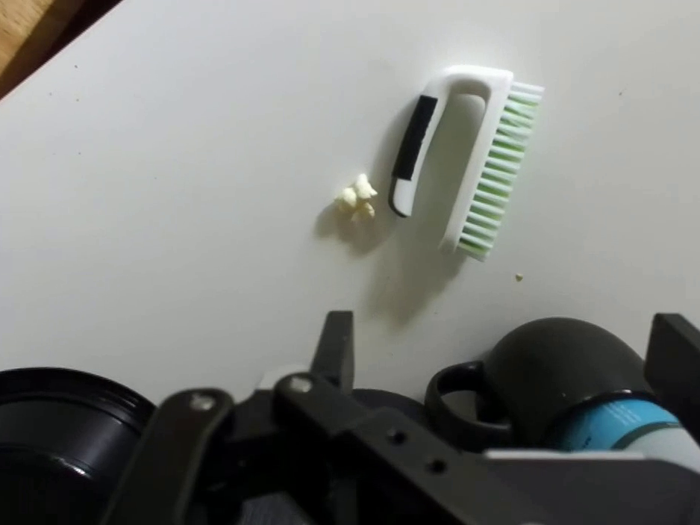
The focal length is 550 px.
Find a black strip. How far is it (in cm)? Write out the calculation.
Location: (423, 113)
Edge pixels: (400, 178), (427, 97)
Size in the image = √((427 - 400)² + (178 - 97)²) = 85 px
Actual size ≈ 4.7 cm
Depth = focal length · actual size / size in the image = 550 · 4.7 / 85 = 30.4 cm
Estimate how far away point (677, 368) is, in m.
0.143
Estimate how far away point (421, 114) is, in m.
0.303
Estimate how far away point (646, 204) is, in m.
0.352
